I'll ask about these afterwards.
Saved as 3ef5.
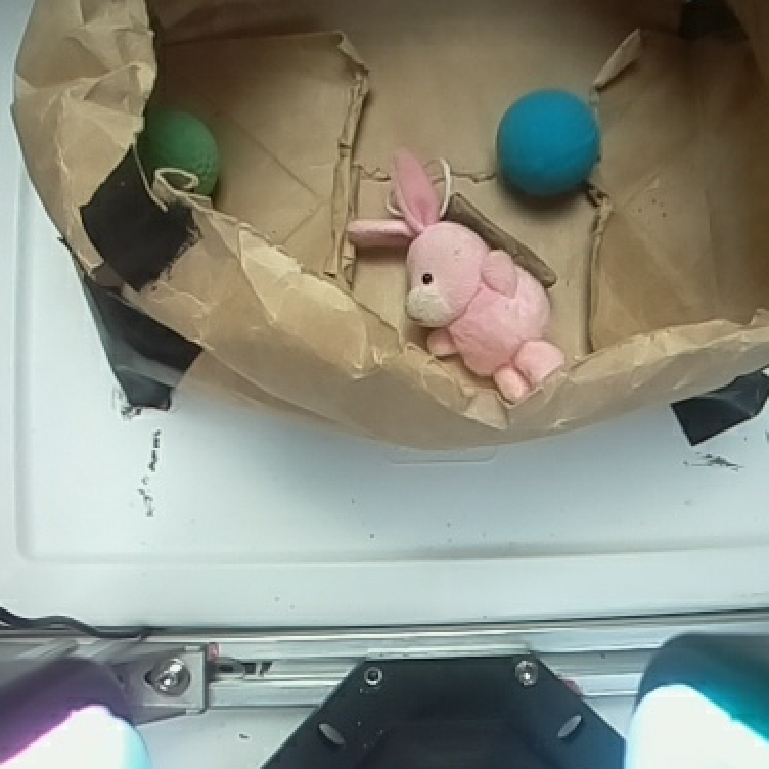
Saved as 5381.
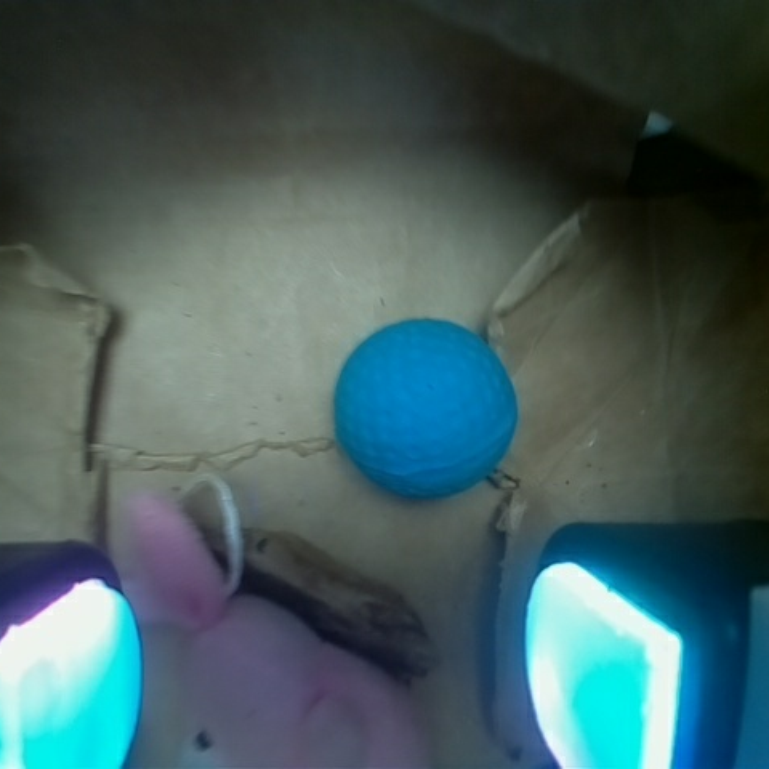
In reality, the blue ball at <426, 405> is 4.0 cm wide.
